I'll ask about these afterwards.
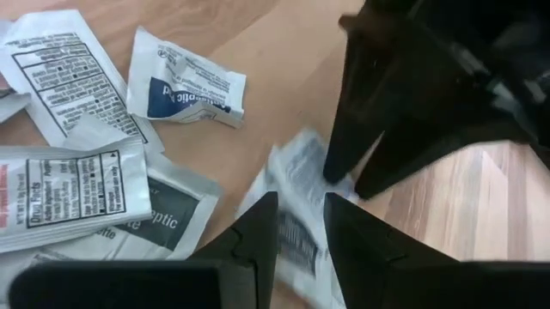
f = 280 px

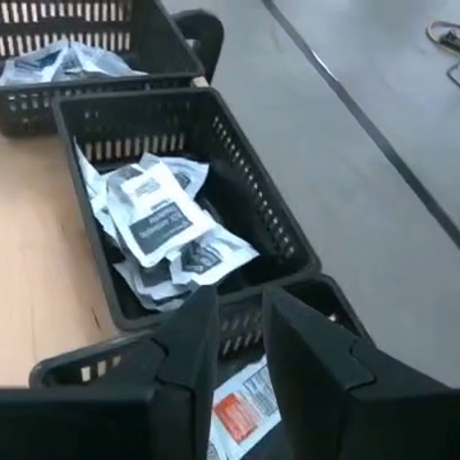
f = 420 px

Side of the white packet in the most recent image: left.
